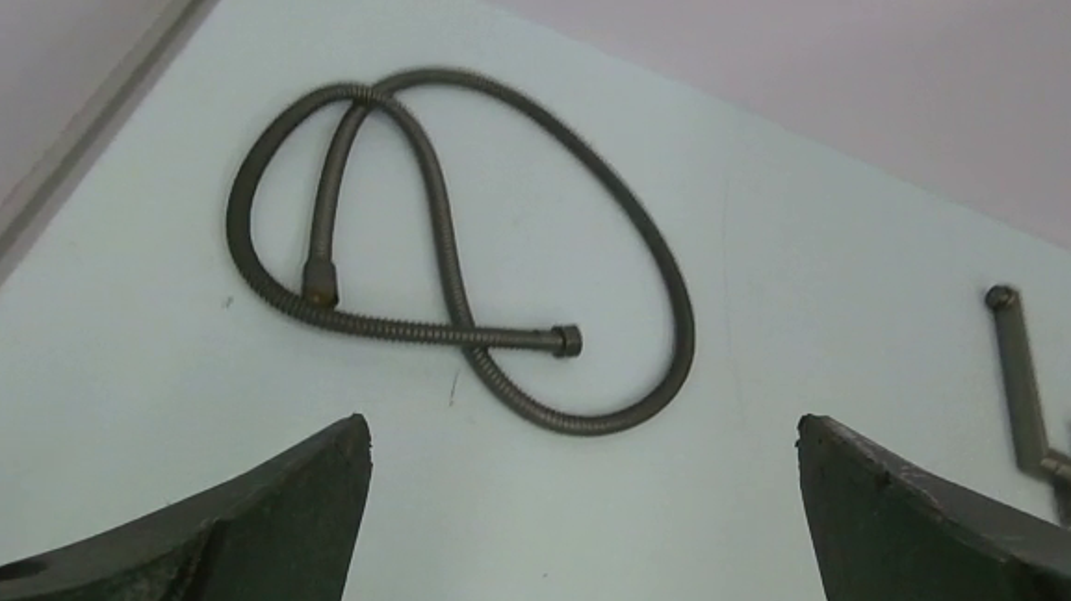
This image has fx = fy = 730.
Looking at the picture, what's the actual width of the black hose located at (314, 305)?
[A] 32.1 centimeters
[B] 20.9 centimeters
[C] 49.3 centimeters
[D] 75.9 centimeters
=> [A]
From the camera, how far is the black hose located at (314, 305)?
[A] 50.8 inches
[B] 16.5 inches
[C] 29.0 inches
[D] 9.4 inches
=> [B]
